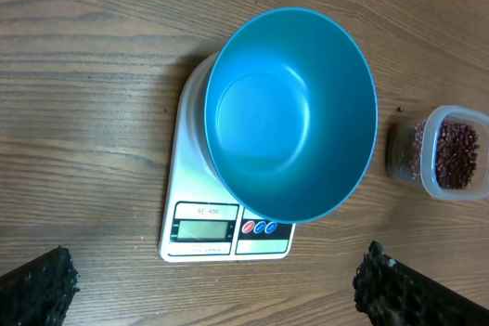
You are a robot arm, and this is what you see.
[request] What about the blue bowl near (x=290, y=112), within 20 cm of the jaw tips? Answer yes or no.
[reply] no
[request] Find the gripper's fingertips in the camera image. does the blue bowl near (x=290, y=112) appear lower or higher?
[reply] Higher.
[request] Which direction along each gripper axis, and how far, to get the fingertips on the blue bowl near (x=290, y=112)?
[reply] 6.9 cm to the right, 2.0 cm down, 22.6 cm forward.
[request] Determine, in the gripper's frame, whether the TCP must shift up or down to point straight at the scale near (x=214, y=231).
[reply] Down.
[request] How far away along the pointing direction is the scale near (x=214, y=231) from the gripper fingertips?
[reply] Roughly 17.1 cm.
